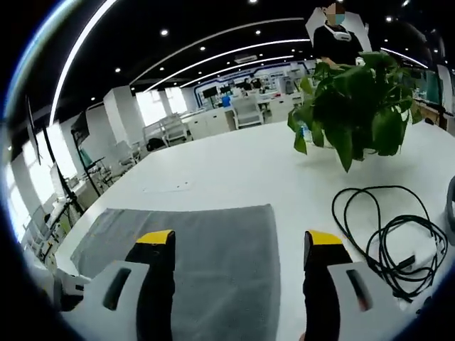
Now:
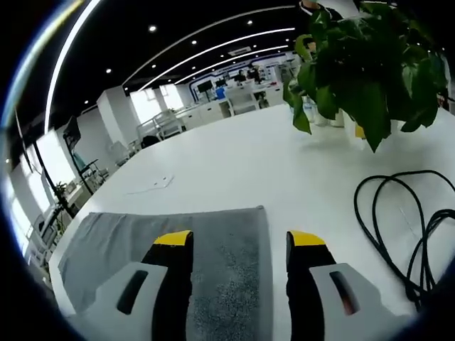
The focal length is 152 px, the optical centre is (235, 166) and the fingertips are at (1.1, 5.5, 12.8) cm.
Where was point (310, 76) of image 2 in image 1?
[309, 113]
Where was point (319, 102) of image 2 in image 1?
[313, 133]
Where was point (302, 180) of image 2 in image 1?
[297, 189]
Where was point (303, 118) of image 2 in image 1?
[302, 142]
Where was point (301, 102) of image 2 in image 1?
[300, 129]
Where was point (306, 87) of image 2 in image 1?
[305, 119]
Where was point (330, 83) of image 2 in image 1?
[323, 121]
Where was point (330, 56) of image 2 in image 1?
[325, 101]
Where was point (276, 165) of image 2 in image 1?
[279, 177]
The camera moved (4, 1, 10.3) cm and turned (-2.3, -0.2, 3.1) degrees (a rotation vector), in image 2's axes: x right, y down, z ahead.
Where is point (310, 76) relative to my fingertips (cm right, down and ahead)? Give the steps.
Match in image 1: (309, 113)
Lens distortion: too large to triangulate
Estimated depth ≈ 21.0 cm
Right of the camera ≈ 13.3 cm
Down from the camera ≈ -16.0 cm
Offset = (right, down, depth) − fingertips = (13.3, -16.0, 21.0) − (1.1, 5.5, 12.8) = (12.2, -21.5, 8.2) cm
Would the fingertips close on that exact spot? no
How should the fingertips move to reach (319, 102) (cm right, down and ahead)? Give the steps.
Match in image 1: (313, 133)
Lens distortion: too large to triangulate
Estimated depth ≈ 20.3 cm
Right of the camera ≈ 13.7 cm
Down from the camera ≈ -10.4 cm
Offset = (right, down, depth) − fingertips = (13.7, -10.4, 20.3) − (1.1, 5.5, 12.8) = (12.6, -15.9, 7.5) cm
Would the fingertips close on that exact spot? no
